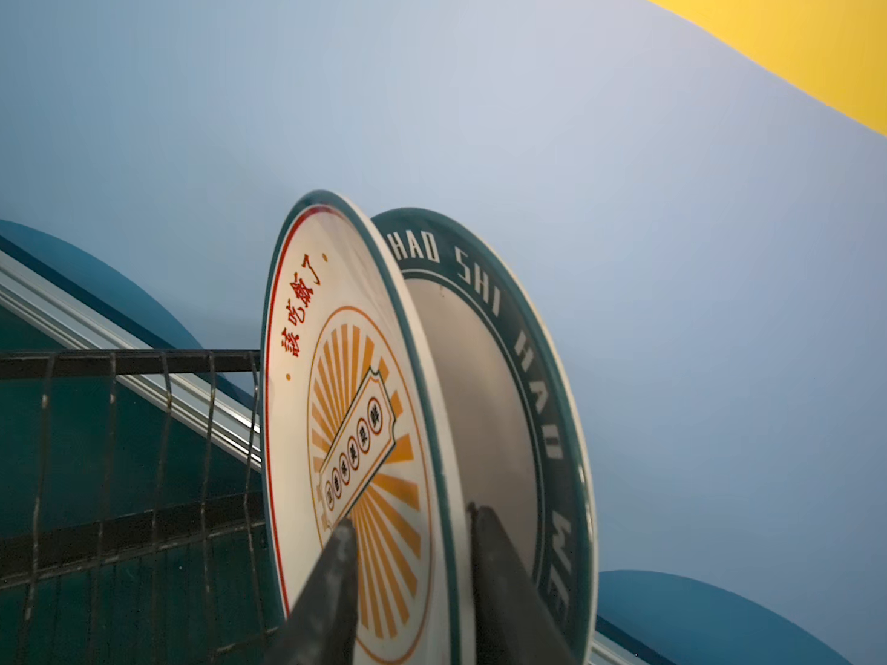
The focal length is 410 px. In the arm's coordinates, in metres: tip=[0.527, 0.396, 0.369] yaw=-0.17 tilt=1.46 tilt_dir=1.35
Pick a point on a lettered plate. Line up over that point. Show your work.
Lettered plate: at (519, 445)
Spot straight below the gripper: (399, 535)
Gap right in the picture ≈ 0.025 m
Gap up in the picture ≈ 0.018 m
Picture right, in the arm's axes = (cos(yaw), sin(yaw)) = (cos(-0.17), sin(-0.17)) = (0.986, -0.169)
Picture up, in the arm's axes = (-sin(yaw), cos(yaw)) = (0.169, 0.986)
Move = gap right * picture right + gap up * picture up = 0.025 * (0.986, -0.169) + 0.018 * (0.169, 0.986) = (0.028, 0.014) m
New position = tip + move = (0.527, 0.396) + (0.028, 0.014) = (0.555, 0.410) m
Distance to move = sqrt(0.028^2 + 0.014^2) = 0.031 m
Lined up to begin with (within 0.02 m)? 0.031 >= 0.02, so no
